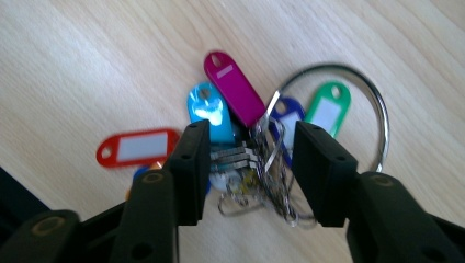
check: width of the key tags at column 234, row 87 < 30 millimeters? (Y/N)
Y.
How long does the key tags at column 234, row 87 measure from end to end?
The longest side of the key tags at column 234, row 87 is approximately 43 millimeters.
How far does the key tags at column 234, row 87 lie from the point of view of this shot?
The camera sees the key tags at column 234, row 87 at a depth of 126 millimeters.
